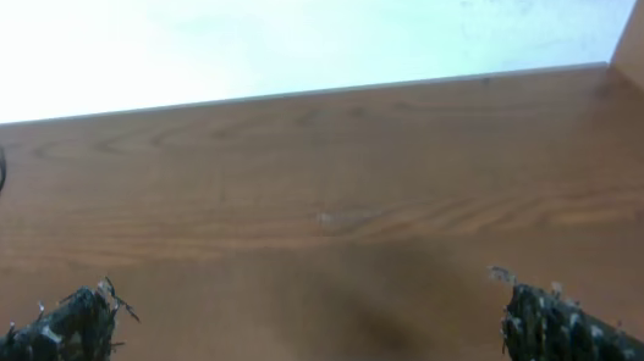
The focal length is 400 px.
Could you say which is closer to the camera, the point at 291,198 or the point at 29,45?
the point at 291,198

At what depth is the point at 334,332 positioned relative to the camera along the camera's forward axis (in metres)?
0.386

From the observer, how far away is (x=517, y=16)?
655 mm

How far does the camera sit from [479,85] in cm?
69.5

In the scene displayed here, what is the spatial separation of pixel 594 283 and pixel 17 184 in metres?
0.761

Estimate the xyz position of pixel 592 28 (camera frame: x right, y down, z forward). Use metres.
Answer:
(0.448, -0.253, 0.680)

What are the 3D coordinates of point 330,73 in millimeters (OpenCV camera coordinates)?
(14, -186, 695)

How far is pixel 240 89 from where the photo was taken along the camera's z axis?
70.0cm

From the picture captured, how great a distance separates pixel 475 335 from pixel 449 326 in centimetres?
2.4

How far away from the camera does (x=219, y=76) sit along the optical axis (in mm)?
681

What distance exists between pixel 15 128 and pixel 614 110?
1.005 metres

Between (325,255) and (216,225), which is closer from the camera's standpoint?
(325,255)

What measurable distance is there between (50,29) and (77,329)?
0.704 meters

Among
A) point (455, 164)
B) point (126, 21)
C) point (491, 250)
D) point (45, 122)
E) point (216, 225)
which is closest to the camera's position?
point (491, 250)

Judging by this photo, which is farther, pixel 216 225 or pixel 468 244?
pixel 216 225

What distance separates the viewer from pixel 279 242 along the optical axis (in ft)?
1.543

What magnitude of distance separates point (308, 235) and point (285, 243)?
0.029 m

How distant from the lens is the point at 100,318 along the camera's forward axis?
0.287ft

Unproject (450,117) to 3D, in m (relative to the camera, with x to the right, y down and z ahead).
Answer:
(0.200, -0.098, 0.632)

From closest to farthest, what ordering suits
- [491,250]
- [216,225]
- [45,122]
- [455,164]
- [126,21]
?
[491,250], [216,225], [455,164], [126,21], [45,122]

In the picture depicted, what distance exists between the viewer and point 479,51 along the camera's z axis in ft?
2.267

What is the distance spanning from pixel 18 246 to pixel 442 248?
525 mm

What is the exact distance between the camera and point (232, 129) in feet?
2.108
